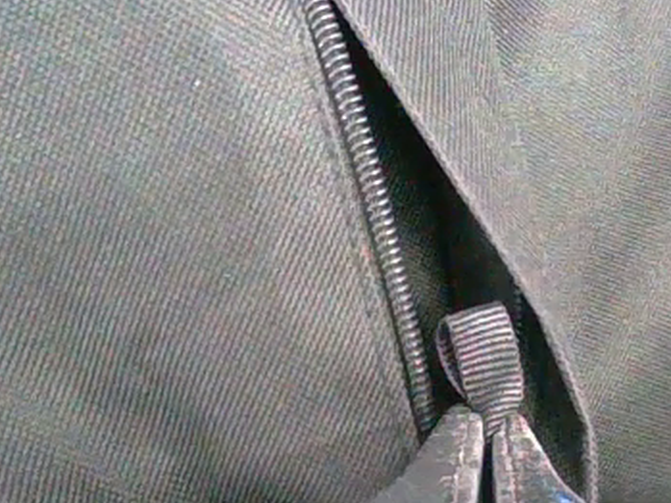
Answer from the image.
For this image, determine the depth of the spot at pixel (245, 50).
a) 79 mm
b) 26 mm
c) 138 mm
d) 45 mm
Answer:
c) 138 mm
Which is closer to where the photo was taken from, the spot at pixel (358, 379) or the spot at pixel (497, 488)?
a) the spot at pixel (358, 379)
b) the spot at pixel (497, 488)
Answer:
b) the spot at pixel (497, 488)
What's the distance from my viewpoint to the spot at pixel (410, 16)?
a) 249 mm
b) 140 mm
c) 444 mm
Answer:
b) 140 mm
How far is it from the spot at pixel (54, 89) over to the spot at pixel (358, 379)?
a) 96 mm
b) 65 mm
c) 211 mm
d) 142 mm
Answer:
b) 65 mm
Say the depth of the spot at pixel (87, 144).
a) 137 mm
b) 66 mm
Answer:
a) 137 mm
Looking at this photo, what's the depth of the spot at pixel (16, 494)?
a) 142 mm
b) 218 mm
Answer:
a) 142 mm
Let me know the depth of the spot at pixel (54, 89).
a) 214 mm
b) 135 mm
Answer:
b) 135 mm
